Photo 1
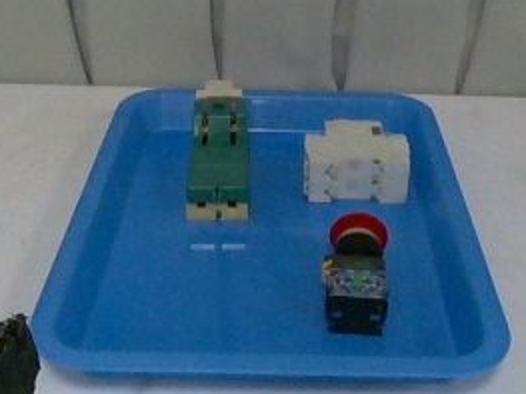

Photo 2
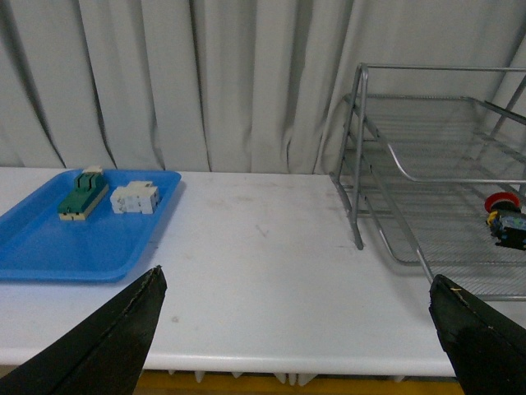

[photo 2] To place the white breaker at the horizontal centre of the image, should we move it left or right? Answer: right
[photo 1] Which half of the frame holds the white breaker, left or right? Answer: right
